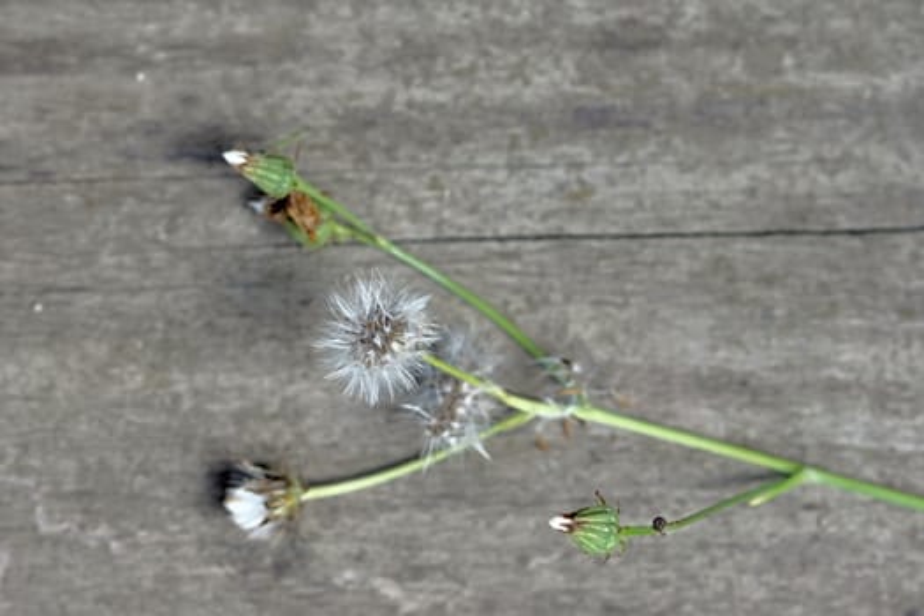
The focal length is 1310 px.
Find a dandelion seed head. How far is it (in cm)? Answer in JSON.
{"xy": [451, 405], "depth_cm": 21.3}
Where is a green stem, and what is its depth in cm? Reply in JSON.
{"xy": [419, 266], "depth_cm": 21.3}
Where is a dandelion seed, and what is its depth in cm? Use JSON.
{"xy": [375, 338], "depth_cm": 19.3}
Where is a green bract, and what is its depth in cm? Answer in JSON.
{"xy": [594, 528], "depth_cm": 17.8}
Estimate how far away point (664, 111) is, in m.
0.220
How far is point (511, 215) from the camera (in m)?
0.219
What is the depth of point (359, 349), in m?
0.195
